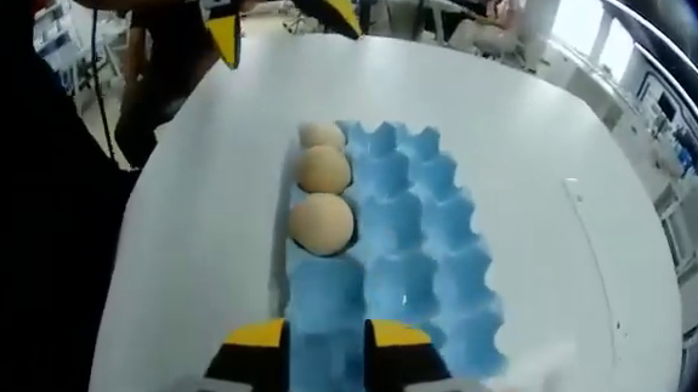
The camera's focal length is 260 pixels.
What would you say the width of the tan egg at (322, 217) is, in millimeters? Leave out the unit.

40

